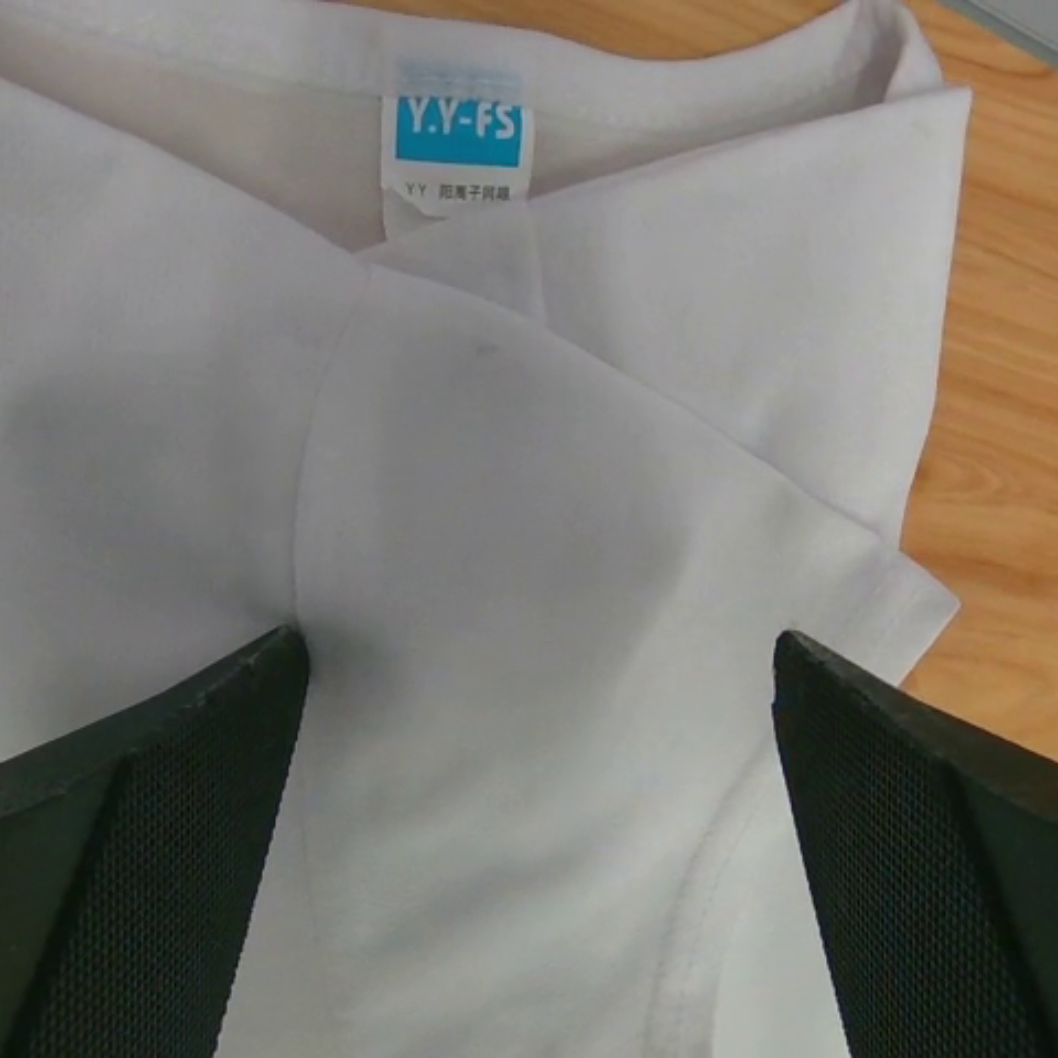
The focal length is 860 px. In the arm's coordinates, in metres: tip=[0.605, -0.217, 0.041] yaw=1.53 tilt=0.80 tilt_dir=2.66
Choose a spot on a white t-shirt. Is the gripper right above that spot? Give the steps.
White t-shirt: pixel (543, 474)
Where the gripper would land: (495, 627)
Error right in the picture ≈ 0.009 m
Error up in the picture ≈ 0.029 m
Picture right, in the arm's axes = (cos(yaw), sin(yaw)) = (cos(1.53), sin(1.53)) = (0.041, 0.999)
Picture up, in the arm's axes = (-sin(yaw), cos(yaw)) = (-0.999, 0.041)
Move = error right × picture right + error up × picture up = 0.009 × (0.041, 0.999) + 0.029 × (-0.999, 0.041) = (-0.029, 0.010) m
New position = tip + move = (0.605, -0.217) + (-0.029, 0.010) = (0.576, -0.207) m
Distance to move = √((-0.029)² + 0.010²) = 0.031 m
Lined up (within 0.02 m)? 0.031 ≥ 0.02, so no
